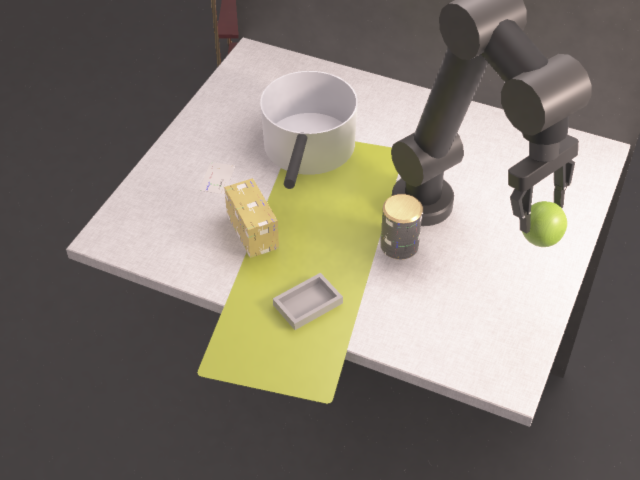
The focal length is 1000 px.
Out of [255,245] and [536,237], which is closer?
[536,237]

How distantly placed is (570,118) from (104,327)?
146.8 centimetres

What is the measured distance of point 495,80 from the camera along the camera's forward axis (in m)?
2.164

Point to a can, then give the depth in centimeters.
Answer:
(401, 226), 184.0 centimeters

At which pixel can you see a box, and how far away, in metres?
(251, 217), 1.879 metres

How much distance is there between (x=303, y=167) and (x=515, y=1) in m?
0.637

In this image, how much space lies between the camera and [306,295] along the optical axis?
1.850 m

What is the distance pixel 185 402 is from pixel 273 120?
932 mm

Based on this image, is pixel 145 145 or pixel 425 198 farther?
pixel 145 145

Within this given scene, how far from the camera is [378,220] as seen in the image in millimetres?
1983

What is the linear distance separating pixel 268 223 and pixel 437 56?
23.66 inches

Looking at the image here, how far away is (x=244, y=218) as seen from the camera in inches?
73.91

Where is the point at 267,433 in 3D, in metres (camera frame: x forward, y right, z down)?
(2.650, -0.139, 0.513)

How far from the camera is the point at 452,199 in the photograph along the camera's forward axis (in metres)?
1.975

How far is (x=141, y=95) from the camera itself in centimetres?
359.2

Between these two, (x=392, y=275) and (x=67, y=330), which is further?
(x=67, y=330)

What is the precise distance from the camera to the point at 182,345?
2.845 m

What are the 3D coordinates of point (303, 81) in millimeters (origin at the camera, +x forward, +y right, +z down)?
(2134, -35, -338)

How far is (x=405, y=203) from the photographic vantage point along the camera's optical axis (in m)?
1.861
